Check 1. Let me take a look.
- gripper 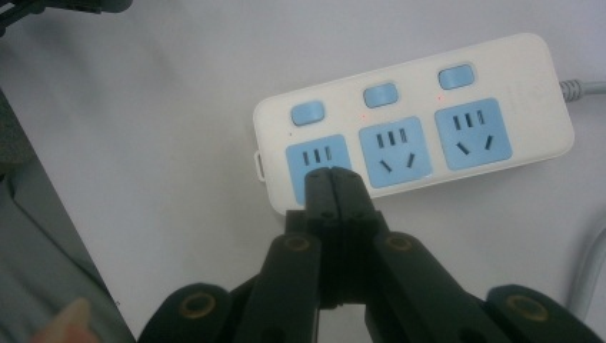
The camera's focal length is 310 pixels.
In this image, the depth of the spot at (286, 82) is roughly 210 millimetres.
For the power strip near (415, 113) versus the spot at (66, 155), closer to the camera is the power strip near (415, 113).
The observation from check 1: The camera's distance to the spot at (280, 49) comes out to 211 millimetres.
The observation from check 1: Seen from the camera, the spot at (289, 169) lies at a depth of 176 millimetres.
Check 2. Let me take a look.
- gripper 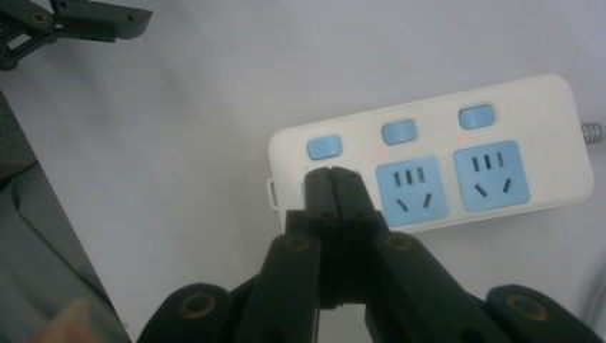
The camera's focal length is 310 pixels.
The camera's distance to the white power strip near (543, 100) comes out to 164 millimetres.
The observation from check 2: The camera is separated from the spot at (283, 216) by 176 millimetres.
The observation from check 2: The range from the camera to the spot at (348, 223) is 81 millimetres.
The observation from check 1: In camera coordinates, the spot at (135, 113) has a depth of 220 millimetres.
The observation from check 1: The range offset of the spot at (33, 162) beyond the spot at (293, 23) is 56 millimetres.
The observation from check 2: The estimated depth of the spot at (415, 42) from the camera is 200 millimetres.
